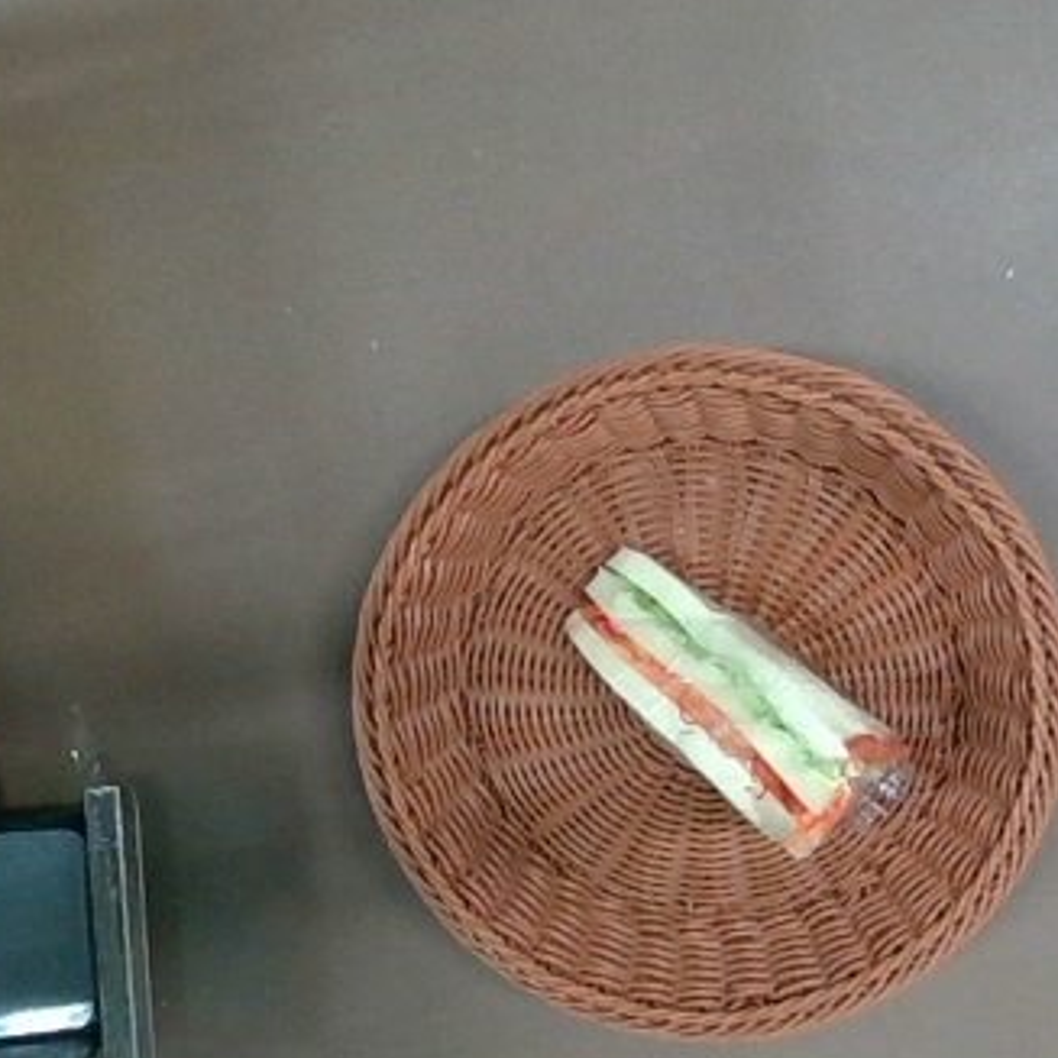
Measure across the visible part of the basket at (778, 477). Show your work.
True size ~ 29.1 cm
Edge pixels: (713, 347), (713, 1036)
Apparent size = 1036 - 347 = 689 px
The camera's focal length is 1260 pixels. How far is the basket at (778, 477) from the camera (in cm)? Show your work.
Depth = focal length * true size / apparent size = 1260 * 29.1 / 689 = 53.2 cm
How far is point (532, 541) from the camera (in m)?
0.541
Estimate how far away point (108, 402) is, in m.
0.542
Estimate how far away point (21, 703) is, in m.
0.580
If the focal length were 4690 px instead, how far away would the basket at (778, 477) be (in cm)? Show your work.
Depth = focal length * true size / apparent size = 4690 * 29.1 / 689 = 198.1 cm
